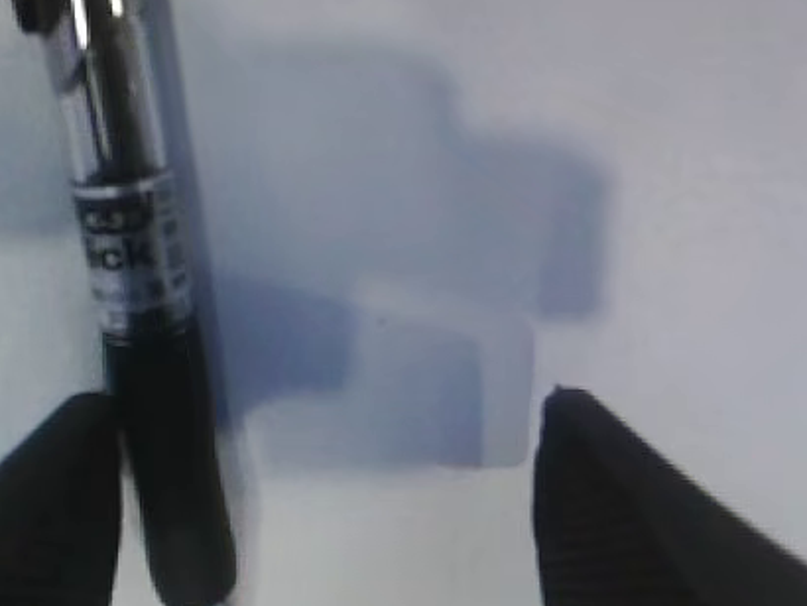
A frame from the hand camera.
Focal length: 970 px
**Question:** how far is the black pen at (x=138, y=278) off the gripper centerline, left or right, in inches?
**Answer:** Left 0.9 inches.

